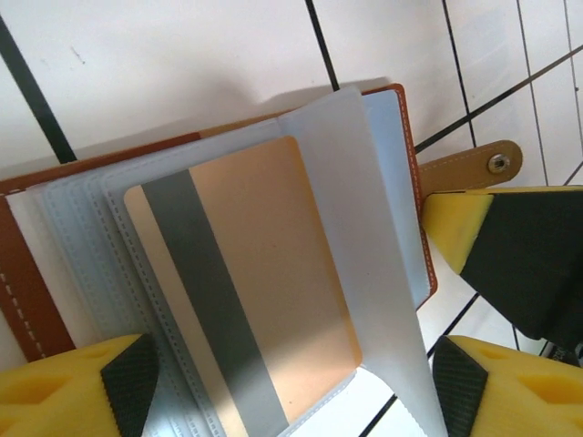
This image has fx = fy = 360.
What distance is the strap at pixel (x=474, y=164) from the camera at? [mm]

173 mm

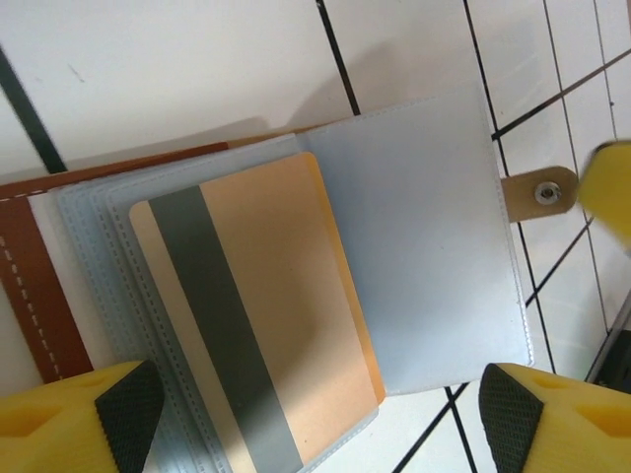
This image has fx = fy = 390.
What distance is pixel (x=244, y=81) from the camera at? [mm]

118 mm

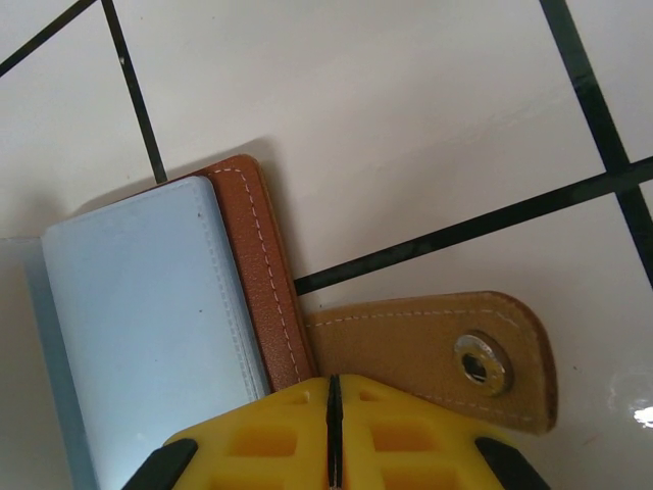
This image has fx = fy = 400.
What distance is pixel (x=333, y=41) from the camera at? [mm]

91 mm

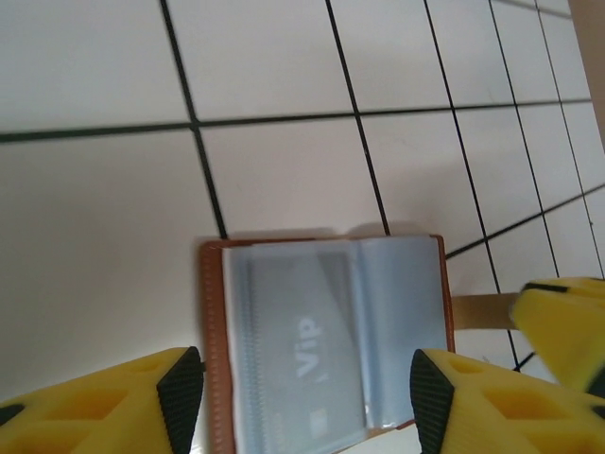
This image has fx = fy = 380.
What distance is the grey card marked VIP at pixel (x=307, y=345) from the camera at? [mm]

167 mm

